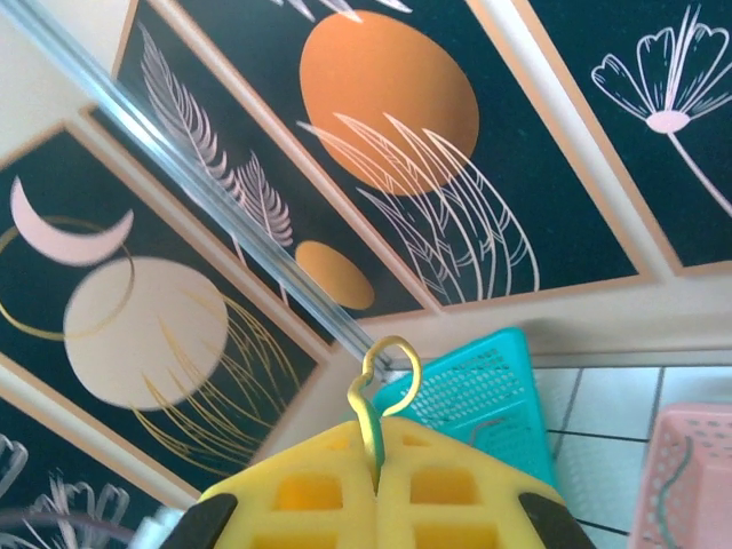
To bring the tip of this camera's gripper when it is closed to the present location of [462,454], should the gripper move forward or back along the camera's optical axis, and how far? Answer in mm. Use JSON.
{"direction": "back", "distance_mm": 19}

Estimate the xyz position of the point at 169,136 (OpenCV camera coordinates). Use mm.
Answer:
(-343, -250, 786)

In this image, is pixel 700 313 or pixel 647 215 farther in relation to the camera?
pixel 700 313

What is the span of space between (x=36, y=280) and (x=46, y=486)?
297mm

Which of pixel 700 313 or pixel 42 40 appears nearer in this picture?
pixel 700 313

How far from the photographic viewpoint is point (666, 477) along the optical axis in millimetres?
386

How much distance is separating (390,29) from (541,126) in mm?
176

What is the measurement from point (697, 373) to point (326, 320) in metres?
0.63

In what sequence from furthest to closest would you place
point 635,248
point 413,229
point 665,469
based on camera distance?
point 413,229
point 635,248
point 665,469

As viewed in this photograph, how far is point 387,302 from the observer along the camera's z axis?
2.706 feet

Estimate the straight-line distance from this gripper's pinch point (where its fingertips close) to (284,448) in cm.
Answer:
82.6

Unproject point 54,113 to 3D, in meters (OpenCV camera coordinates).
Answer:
(-0.498, -0.265, 0.715)

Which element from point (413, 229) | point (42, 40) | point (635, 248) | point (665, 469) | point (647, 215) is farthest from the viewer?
point (42, 40)

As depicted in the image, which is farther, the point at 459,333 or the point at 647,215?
the point at 459,333

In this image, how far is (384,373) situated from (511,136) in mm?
625

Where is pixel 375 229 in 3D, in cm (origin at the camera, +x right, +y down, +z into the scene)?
(1.5, -7.6, 68.7)

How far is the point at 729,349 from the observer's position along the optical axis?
496 millimetres

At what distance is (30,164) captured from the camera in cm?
68.7

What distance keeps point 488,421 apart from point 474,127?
1.334 feet

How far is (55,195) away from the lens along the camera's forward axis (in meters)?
0.70

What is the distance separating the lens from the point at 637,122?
389 mm

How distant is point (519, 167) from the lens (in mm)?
481

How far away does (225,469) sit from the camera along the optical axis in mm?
785

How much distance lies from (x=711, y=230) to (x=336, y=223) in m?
0.48

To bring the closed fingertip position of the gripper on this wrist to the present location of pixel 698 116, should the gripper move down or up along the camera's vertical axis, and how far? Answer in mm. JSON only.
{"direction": "up", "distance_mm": 167}

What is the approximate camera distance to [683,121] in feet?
1.22

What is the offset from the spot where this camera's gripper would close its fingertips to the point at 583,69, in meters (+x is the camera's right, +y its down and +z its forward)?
(0.183, -0.213, 0.287)
